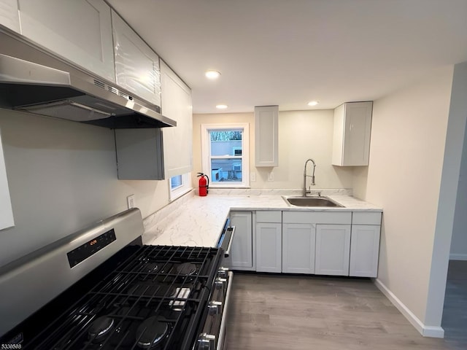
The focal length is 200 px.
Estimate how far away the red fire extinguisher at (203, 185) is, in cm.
299.0
